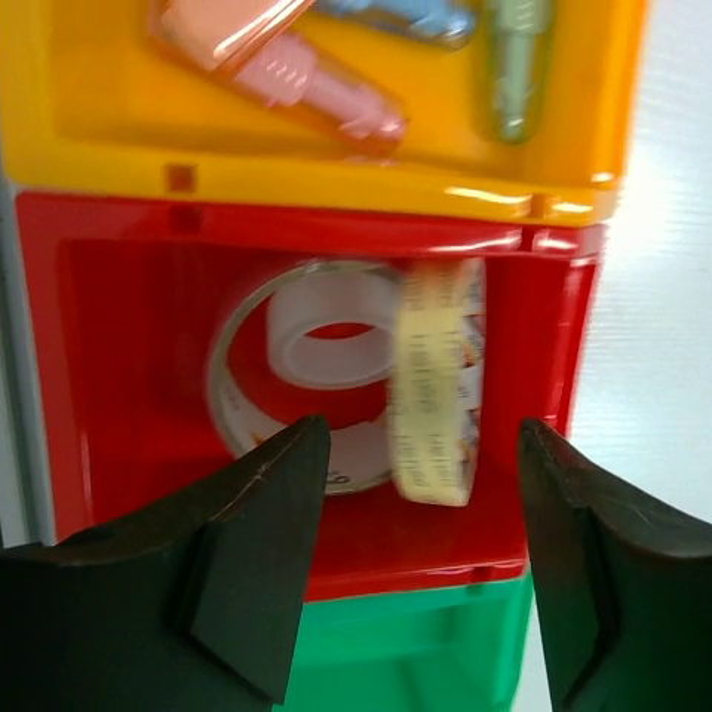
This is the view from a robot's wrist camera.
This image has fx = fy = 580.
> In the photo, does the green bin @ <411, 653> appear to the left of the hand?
Yes
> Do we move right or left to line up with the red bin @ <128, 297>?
Left
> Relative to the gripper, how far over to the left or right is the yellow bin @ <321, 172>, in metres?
Left 0.023 m
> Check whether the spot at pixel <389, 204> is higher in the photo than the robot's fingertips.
Yes
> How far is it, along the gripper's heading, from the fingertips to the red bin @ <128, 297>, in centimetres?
5.0 cm
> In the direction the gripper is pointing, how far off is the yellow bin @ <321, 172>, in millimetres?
40 mm
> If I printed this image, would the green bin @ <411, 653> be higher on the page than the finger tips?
No
